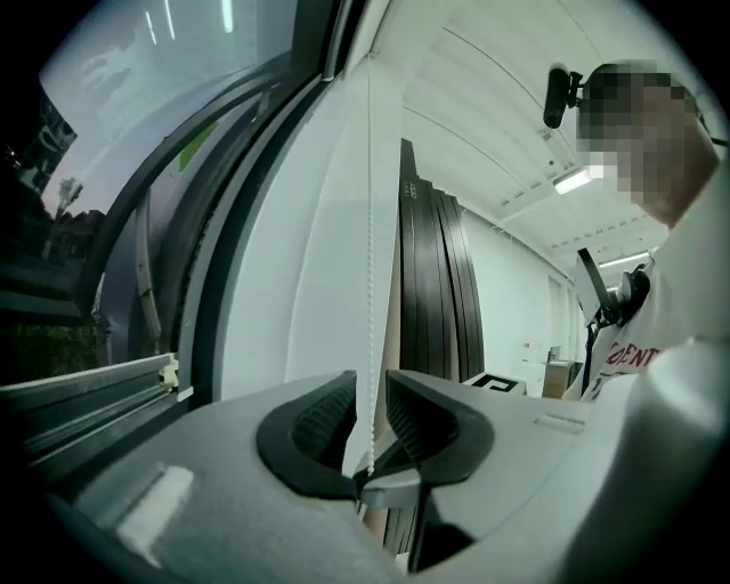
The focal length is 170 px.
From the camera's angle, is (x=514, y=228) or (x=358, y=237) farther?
(x=514, y=228)

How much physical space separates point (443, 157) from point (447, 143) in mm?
180

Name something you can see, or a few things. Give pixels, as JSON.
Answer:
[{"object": "bead chain", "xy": [370, 251]}]

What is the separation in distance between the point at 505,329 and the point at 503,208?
1586mm

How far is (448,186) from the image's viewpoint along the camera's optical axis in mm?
1678

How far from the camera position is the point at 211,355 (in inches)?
6.87

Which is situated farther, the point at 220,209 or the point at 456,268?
the point at 456,268

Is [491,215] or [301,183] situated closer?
[301,183]

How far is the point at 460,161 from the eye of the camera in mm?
1396

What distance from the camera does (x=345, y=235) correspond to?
28.3cm

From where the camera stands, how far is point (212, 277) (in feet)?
0.61

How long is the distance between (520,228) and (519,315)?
134.1 cm

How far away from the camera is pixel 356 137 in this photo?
0.33 metres

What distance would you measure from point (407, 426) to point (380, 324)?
19.3cm

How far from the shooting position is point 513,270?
2.05 m

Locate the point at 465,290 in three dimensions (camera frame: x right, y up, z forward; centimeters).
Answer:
(35.1, -0.2, 55.6)

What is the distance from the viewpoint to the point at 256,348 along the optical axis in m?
0.22

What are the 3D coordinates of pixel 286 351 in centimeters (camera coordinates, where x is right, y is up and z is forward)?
(-11.7, -9.2, 23.3)
